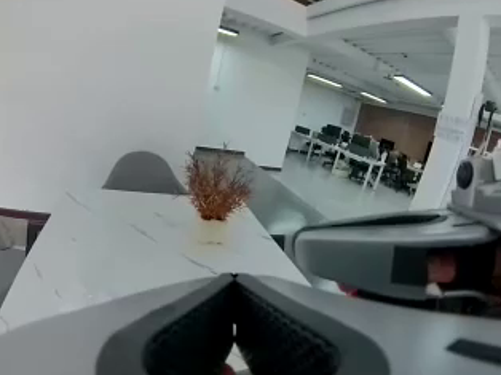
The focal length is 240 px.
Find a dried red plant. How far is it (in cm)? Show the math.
Position in the image: (217, 181)
Edges: (189, 189), (249, 182)
Apparent size = √((249 - 189)² + (189 - 182)²) = 60 px
Physical size ≈ 16.7 cm
Depth = focal length × physical size / apparent size = 240 × 16.7 / 60 = 66.8 cm
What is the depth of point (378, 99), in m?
5.504
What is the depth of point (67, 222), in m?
0.607
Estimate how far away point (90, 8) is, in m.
1.307
